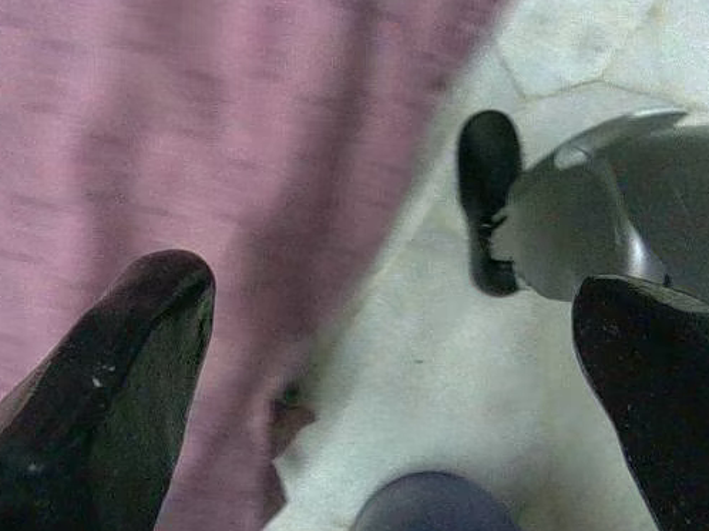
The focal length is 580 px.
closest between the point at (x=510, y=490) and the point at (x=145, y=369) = the point at (x=145, y=369)
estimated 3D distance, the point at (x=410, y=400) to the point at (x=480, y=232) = 20.1 centimetres
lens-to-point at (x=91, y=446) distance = 6.0 centimetres
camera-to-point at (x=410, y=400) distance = 64.2 centimetres
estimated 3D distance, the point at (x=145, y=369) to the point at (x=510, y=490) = 66.9 centimetres
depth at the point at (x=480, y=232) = 59.5 centimetres
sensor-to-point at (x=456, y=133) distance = 58.1 centimetres
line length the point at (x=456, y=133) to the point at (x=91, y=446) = 55.8 centimetres
